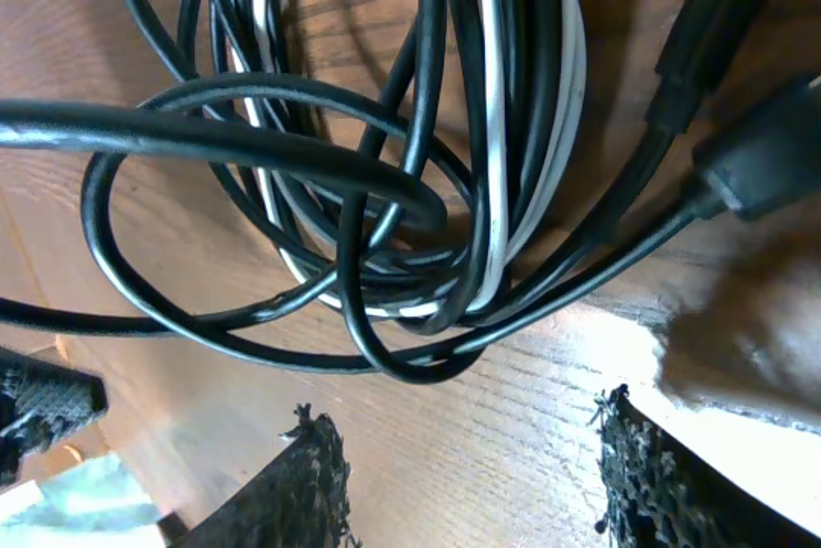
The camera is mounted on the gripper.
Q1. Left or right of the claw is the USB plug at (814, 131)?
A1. right

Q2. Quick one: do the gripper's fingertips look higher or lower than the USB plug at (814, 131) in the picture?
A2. lower

